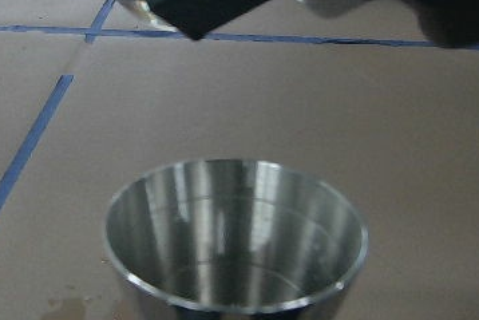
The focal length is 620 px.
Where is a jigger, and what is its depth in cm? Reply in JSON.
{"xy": [237, 256], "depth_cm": 19.7}
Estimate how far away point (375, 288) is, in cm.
31.9
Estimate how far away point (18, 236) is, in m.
0.361
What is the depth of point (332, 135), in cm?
42.1
